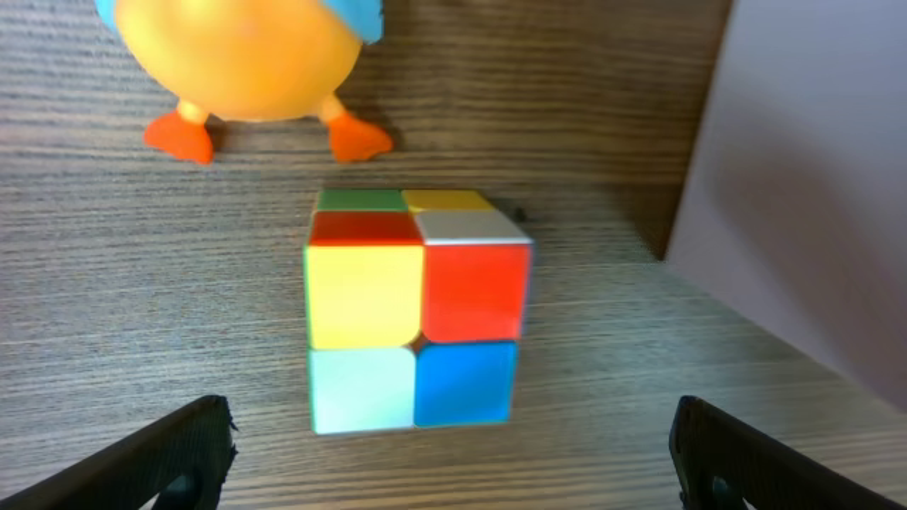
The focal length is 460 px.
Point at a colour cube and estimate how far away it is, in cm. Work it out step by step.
Position in the image: (417, 262)
Opposite edges: (308, 311), (523, 311)
Size in the image = 523 - 308 = 215 px
Real size ≈ 4.9 cm
Distance = focal length · real size / size in the image = 460 · 4.9 / 215 = 10.5 cm
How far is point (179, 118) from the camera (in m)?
0.11
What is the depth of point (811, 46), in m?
0.11
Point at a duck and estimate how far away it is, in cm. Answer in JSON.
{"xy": [252, 58], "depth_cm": 8.6}
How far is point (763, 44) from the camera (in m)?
0.13
